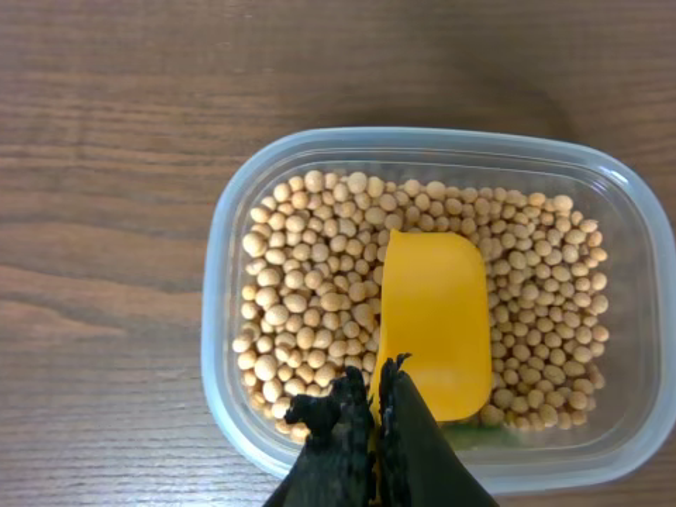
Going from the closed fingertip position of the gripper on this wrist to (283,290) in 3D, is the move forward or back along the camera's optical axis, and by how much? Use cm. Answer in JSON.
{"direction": "forward", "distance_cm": 6.7}

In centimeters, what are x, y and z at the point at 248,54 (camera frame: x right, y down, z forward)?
(-4.6, -10.3, 23.6)

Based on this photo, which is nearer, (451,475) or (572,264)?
(451,475)

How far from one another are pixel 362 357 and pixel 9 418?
0.543ft

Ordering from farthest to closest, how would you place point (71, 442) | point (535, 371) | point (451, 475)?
point (71, 442) → point (535, 371) → point (451, 475)

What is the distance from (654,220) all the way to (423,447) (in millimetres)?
138

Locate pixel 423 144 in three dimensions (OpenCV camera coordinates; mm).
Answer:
(30, -38, 158)

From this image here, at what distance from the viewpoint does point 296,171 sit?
0.161 metres

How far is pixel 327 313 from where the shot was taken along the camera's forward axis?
16.1 cm

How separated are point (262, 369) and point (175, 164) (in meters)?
0.124

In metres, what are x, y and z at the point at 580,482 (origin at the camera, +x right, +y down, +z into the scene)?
(0.077, 0.073, 0.141)

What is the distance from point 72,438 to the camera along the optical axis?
208 mm

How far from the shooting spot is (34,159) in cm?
22.5

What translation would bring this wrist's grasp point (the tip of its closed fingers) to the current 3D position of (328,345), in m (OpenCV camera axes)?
(-0.008, -0.002, 0.064)

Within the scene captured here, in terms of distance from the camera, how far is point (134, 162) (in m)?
0.227

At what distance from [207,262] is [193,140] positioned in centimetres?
10.4

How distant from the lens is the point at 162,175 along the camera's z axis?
0.226 m

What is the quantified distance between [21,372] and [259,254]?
0.136 metres

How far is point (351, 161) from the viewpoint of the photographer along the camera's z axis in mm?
164

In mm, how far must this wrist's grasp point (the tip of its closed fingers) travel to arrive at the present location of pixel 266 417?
65

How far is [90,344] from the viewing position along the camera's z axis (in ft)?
0.702

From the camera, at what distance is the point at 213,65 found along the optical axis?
0.771 feet

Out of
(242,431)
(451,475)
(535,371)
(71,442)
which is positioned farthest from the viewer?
(71,442)

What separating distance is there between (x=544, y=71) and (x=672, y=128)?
77 millimetres

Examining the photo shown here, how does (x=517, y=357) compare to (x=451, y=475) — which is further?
(x=517, y=357)

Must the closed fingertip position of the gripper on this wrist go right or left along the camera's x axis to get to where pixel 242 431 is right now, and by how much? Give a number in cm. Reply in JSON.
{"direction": "left", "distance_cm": 3.3}
